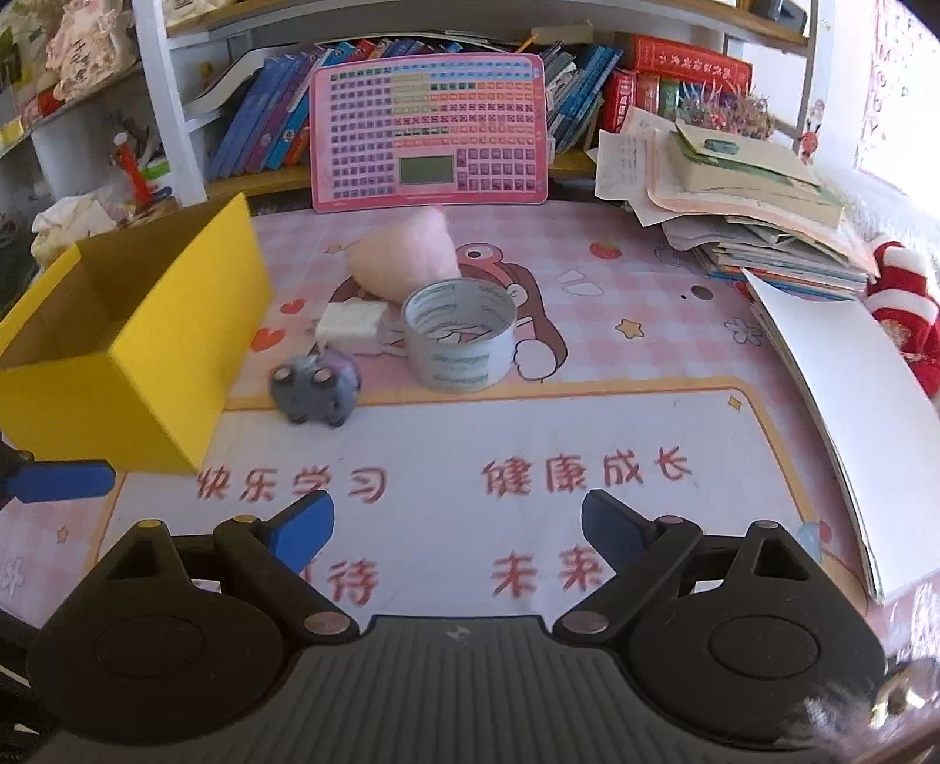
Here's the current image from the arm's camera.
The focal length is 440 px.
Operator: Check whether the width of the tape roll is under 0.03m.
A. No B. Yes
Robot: A. No
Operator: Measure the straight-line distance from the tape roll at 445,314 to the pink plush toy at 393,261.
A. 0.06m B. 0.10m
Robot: A. 0.06m
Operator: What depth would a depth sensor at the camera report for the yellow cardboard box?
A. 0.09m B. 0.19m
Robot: B. 0.19m
